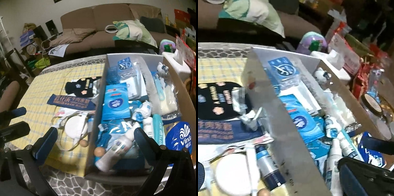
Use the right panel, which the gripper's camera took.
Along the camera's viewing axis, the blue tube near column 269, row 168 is 280 mm out.
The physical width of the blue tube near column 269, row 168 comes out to 30 mm.
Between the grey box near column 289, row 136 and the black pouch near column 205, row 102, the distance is 196 mm.
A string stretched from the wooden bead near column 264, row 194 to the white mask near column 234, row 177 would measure 59 mm.
